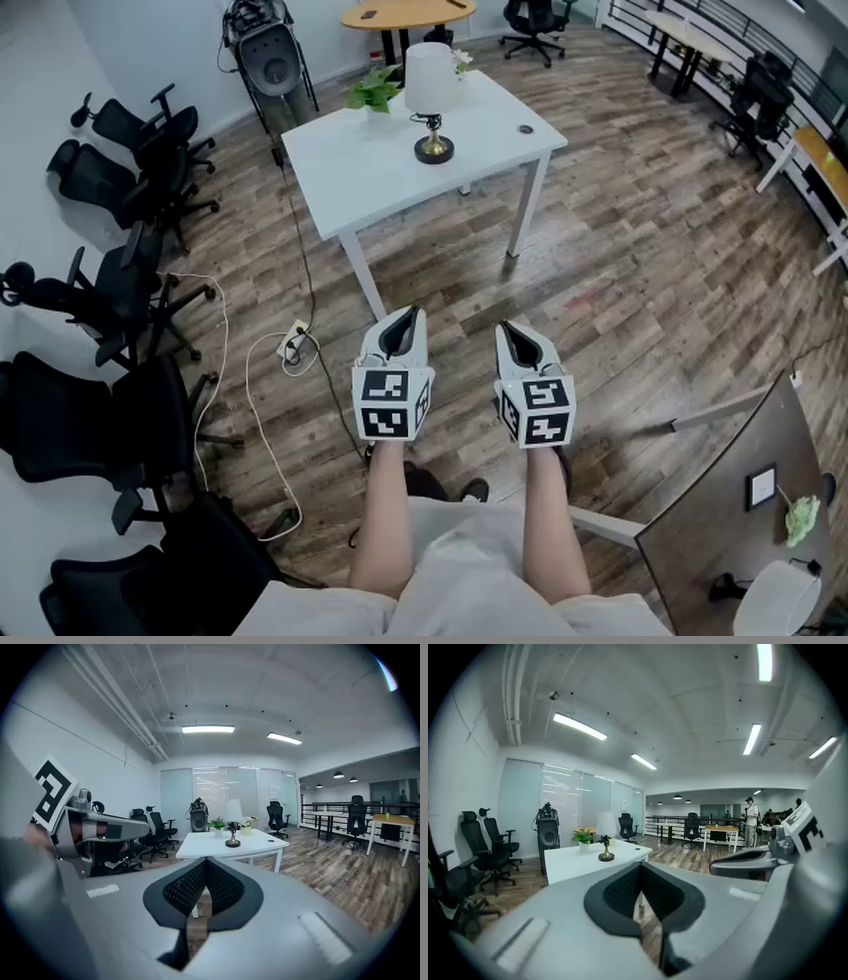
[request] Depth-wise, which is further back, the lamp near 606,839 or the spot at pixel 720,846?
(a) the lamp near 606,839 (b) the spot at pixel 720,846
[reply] (b)
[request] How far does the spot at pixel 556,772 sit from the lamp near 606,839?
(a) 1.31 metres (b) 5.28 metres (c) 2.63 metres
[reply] (c)
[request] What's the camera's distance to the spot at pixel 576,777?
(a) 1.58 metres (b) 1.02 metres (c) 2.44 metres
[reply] (c)
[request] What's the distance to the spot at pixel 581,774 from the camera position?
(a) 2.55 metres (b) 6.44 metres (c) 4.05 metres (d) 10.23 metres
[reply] (a)
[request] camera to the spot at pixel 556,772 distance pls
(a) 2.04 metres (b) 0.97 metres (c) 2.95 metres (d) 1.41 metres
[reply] (a)
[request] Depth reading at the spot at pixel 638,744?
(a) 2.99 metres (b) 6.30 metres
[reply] (a)
